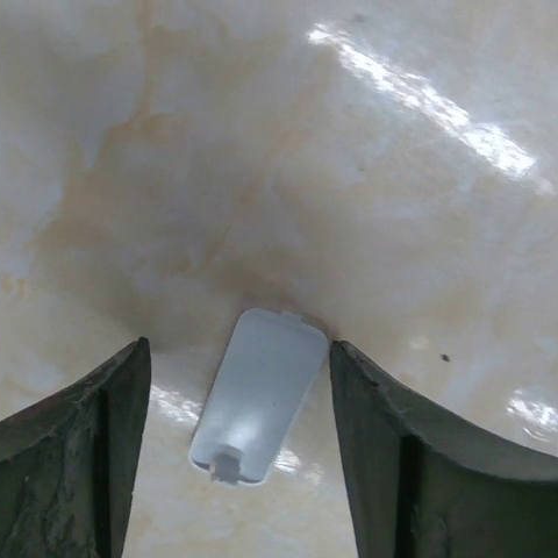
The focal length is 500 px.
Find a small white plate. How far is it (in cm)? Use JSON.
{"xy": [262, 391], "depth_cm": 15.4}
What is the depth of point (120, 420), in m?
0.110
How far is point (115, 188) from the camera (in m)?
0.137
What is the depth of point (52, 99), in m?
0.130
